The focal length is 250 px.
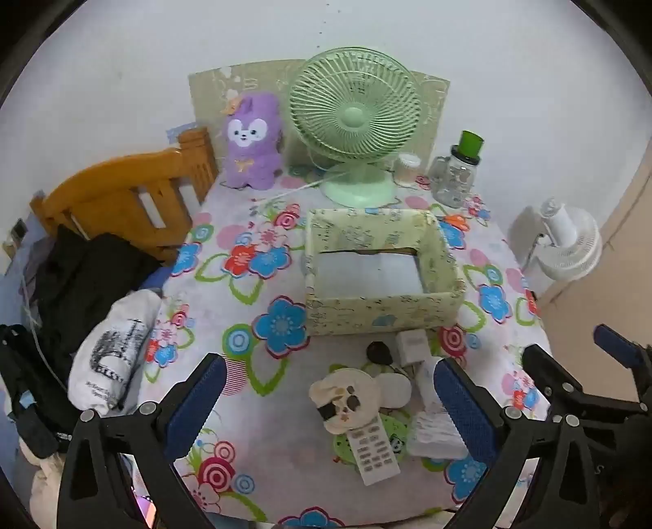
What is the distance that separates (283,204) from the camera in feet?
1.591

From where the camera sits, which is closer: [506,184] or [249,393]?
[249,393]

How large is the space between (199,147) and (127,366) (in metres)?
0.528

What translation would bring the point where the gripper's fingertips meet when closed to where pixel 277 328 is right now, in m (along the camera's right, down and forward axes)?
(-0.073, 0.029, 0.218)

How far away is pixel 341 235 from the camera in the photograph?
37.6 centimetres

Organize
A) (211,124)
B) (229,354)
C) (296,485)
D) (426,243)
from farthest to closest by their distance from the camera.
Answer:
(211,124) > (426,243) > (229,354) > (296,485)

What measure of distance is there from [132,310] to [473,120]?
3.333 feet

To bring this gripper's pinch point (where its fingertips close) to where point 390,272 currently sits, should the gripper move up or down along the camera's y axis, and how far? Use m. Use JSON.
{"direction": "up", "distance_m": 0.053}

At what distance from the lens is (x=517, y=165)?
1.798ft

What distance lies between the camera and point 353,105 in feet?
0.921

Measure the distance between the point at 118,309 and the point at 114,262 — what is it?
225 millimetres

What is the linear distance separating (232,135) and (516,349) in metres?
0.673

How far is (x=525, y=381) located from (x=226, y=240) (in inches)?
23.10

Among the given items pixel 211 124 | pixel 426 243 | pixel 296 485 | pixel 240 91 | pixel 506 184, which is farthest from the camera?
pixel 506 184

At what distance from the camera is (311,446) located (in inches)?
10.47

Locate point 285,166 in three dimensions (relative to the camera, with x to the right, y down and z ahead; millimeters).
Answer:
(-106, -291, 561)

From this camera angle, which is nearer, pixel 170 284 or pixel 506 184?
pixel 170 284

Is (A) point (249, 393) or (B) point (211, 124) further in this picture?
(B) point (211, 124)

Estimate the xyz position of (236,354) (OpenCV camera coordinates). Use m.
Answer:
(-0.129, 0.100, 0.327)

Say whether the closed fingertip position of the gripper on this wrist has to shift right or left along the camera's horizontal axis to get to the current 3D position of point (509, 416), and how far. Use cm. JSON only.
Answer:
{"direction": "right", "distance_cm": 6.2}

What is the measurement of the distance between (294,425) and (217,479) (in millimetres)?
140

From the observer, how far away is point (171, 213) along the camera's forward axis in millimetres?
638

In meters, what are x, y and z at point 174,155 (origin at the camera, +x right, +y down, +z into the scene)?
(-0.378, -0.315, 0.467)

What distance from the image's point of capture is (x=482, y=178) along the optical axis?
0.614m

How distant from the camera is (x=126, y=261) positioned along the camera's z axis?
2.180 feet

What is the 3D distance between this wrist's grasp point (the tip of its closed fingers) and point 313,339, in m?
0.216

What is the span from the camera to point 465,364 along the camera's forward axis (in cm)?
31.7
